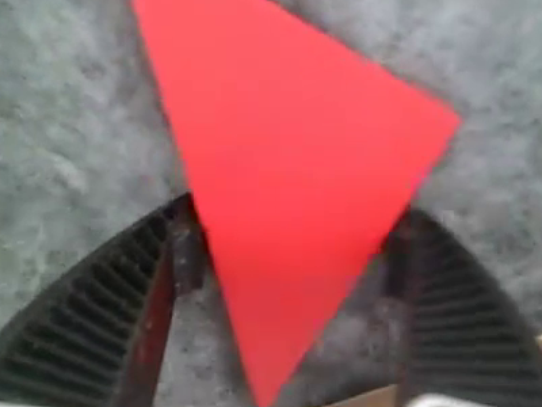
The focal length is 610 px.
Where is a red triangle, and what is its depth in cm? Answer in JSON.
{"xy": [308, 147], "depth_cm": 11.2}
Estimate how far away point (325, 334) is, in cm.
12.7
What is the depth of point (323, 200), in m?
0.115
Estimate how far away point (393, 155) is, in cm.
11.3
